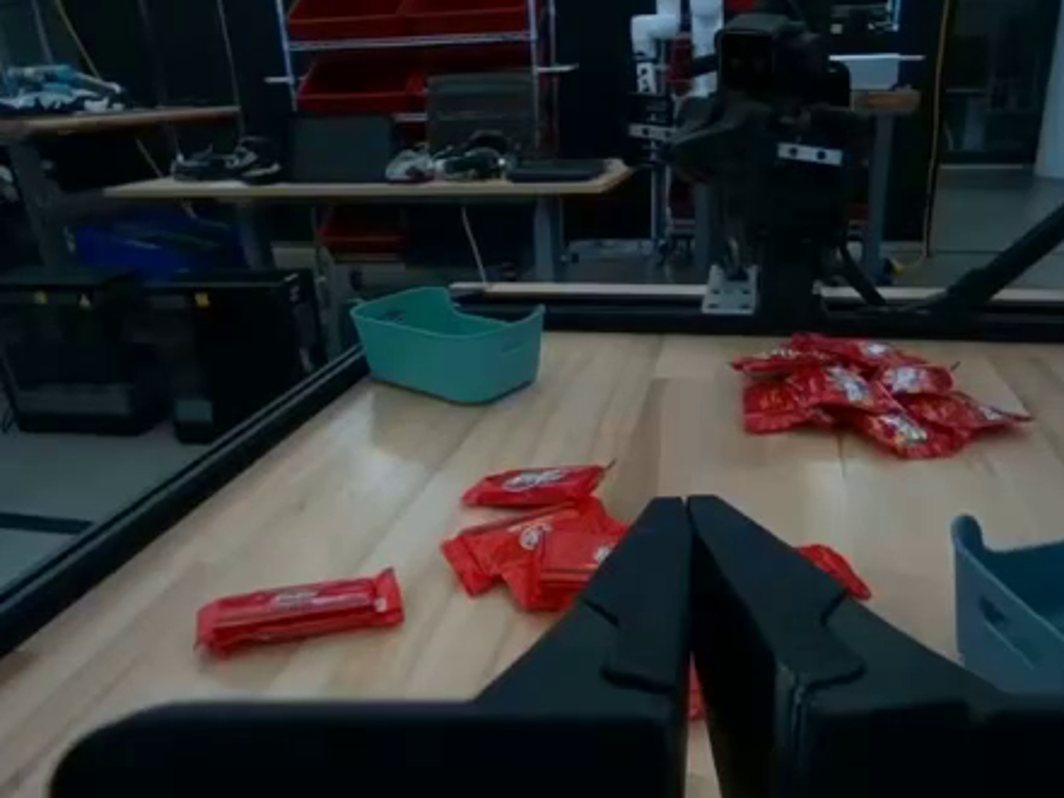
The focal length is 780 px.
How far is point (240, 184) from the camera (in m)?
2.62
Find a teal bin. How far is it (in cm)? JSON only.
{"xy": [457, 355], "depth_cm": 59.9}
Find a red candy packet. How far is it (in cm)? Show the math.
Location: (519, 488)
Endpoints: (466, 492), (596, 482)
Apparent span = sqrt((596 - 466)^2 + (492 - 482)^2) = 130 px
Actual span ≈ 7.8 cm
Distance from the camera = focal length * actual span / apparent span = 780 * 7.8 / 130 = 46.8 cm
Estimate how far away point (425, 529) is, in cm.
44.3
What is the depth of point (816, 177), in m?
0.54
